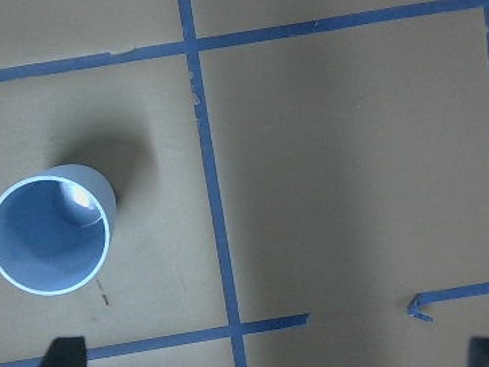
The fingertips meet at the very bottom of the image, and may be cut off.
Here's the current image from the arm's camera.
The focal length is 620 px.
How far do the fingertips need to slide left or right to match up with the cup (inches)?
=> Left by 6.0 inches.
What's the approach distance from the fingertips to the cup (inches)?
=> 12.7 inches.
